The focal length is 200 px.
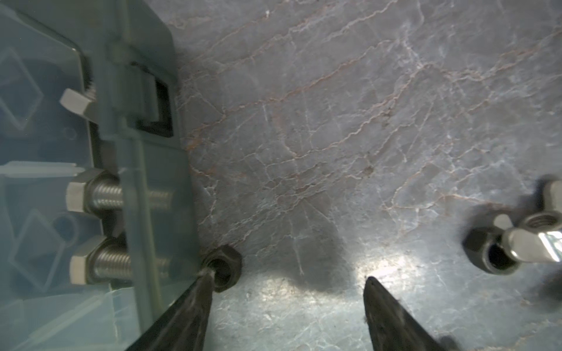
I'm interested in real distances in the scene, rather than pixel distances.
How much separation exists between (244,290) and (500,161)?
0.167 meters

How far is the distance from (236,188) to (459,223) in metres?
0.133

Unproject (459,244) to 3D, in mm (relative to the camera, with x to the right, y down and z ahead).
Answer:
(101, 39, 115)

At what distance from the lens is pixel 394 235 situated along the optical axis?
0.384 feet

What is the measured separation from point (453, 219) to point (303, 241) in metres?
0.088

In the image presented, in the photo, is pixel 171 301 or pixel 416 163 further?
pixel 416 163

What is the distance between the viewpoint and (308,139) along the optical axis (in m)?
0.119

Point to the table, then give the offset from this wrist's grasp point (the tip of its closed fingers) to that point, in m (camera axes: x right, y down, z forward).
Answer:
[334, 121], offset (0.029, -0.080, 0.024)

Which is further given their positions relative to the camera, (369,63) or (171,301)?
(369,63)

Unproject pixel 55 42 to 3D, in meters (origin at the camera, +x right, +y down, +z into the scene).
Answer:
(-0.131, -0.069, 0.110)

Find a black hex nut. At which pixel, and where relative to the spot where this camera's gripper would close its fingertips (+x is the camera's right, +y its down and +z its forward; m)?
[223, 269], offset (-0.038, 0.003, 0.024)

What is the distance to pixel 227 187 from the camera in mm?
122

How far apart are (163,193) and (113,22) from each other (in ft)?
0.224

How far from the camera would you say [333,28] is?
116mm

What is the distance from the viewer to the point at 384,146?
11.6cm

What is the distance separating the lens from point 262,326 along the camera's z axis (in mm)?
123

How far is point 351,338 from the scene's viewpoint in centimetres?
12.0

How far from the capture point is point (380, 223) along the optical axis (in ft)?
0.385
